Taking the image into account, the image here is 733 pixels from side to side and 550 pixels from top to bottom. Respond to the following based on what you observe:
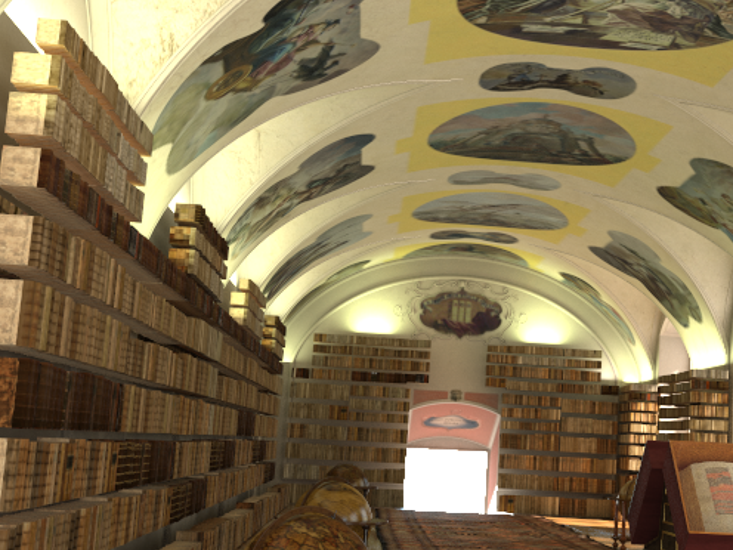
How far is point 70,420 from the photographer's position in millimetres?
11000

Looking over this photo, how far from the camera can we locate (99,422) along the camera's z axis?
1213cm

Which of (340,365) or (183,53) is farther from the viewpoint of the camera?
(340,365)

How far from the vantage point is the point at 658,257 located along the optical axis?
2981 cm

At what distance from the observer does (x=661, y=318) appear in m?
37.0

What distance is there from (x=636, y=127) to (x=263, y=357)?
11.5 m

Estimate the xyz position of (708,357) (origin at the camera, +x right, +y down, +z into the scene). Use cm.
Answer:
(822, 199, 3099)

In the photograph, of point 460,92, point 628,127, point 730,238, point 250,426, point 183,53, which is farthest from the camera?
point 250,426

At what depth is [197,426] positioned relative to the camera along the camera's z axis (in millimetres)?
19203

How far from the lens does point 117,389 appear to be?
1294cm

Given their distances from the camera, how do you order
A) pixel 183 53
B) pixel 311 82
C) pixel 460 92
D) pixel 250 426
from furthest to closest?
pixel 250 426, pixel 460 92, pixel 311 82, pixel 183 53

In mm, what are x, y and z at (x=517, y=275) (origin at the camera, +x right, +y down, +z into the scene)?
(4572, 27, 39360)

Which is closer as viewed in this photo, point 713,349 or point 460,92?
point 460,92

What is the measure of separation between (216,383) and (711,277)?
1297 cm

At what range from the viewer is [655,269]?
101 feet

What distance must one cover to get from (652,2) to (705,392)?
14.8 meters

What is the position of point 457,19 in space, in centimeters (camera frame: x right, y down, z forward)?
(117, -330, 1683)

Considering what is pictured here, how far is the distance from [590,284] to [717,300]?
8036mm

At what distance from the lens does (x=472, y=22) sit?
671 inches

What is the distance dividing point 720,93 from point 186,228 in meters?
7.87

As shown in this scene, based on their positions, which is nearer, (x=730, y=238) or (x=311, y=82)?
(x=311, y=82)

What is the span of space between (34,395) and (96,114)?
2592 mm

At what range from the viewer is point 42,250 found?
9.76m
